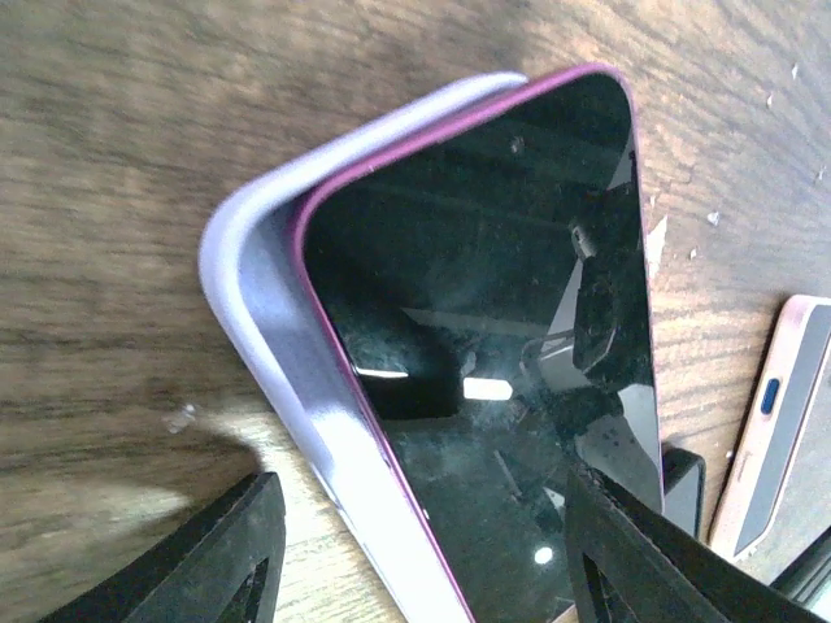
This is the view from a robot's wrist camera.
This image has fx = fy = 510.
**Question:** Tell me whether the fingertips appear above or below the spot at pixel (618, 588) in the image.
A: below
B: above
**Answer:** B

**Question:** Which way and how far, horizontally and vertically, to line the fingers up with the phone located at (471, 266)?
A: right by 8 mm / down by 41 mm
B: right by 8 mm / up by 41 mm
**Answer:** B

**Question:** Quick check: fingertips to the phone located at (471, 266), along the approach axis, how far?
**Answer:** 14 mm.

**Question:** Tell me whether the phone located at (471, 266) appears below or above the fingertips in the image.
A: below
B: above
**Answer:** B

